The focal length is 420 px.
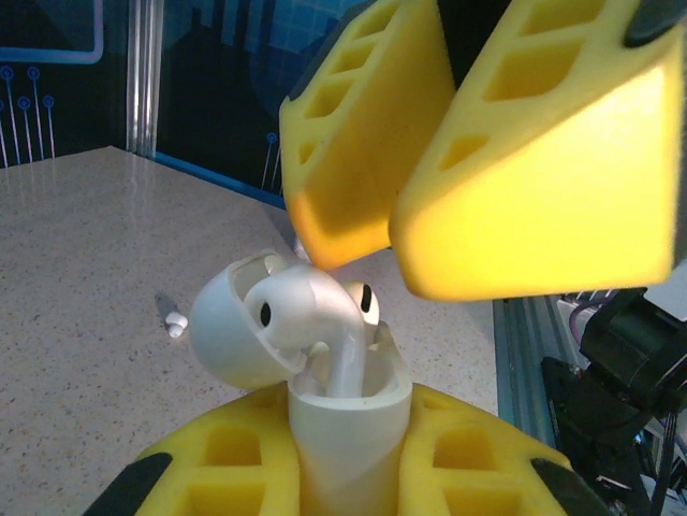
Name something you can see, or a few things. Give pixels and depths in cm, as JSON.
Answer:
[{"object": "charging case", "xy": [349, 425], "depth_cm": 6.1}]

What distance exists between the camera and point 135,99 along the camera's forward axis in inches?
29.02

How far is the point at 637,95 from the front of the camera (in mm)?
45

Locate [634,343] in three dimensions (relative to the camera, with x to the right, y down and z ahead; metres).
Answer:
(0.233, 0.069, 0.330)

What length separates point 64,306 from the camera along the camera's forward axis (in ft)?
1.248

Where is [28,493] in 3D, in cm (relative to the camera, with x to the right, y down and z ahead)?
(-18.6, 14.0, 24.5)

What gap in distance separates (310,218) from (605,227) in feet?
0.143

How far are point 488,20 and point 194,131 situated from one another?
29.68 inches

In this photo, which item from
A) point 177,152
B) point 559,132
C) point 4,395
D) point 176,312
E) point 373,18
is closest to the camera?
point 559,132

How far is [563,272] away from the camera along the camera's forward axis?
0.057 metres

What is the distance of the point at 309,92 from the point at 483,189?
2.06 inches

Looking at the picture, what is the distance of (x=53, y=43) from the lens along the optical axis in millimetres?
587

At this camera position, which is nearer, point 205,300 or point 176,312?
point 205,300

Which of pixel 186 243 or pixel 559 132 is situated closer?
pixel 559 132

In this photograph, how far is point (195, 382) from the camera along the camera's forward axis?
347 mm

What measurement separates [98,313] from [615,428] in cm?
48.0

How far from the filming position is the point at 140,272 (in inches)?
17.85

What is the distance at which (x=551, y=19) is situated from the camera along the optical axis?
0.204 feet
